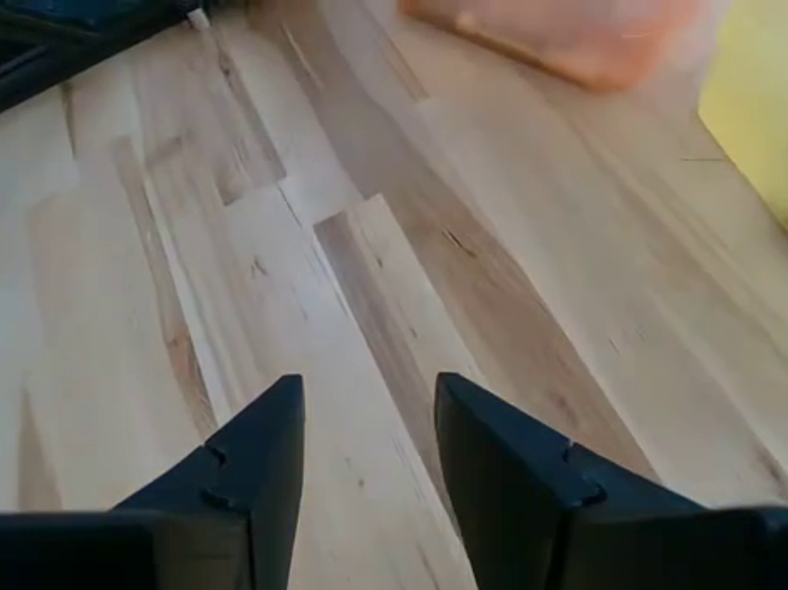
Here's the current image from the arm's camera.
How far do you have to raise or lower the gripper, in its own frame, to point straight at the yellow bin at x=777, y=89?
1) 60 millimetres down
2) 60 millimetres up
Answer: 2)
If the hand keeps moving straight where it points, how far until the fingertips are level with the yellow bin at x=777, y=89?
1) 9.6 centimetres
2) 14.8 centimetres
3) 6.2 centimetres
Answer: 2)
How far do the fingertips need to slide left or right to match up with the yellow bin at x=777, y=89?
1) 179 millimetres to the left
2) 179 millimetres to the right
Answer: 2)
